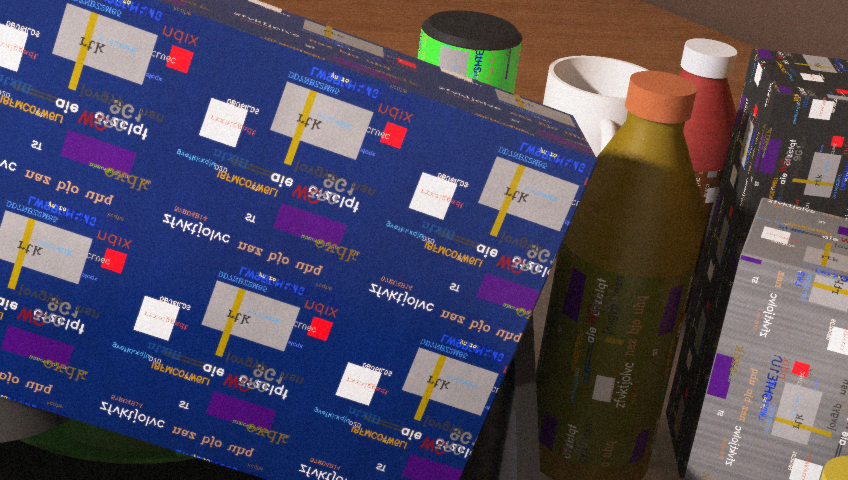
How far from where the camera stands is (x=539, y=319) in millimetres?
841

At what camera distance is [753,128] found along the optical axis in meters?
0.652

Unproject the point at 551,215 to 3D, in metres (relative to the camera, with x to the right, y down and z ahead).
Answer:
(0.047, -0.009, 0.523)

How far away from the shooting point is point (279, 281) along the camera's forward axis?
0.528 m

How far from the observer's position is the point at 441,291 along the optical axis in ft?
1.743

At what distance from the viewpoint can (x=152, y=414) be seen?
0.544 m

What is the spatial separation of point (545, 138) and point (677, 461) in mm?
270

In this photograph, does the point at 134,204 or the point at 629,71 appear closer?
the point at 134,204

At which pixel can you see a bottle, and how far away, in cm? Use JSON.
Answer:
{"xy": [621, 292], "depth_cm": 64.7}

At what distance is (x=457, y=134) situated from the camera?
512 millimetres

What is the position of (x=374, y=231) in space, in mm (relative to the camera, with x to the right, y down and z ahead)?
(-18, -3, 523)

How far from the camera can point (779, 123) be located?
0.627m

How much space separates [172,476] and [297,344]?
161mm

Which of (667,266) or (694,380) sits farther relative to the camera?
(694,380)

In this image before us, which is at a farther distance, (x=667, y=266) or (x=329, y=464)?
(x=667, y=266)

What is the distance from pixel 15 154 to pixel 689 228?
29.8cm

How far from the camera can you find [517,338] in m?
0.539

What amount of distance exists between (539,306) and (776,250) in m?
0.304
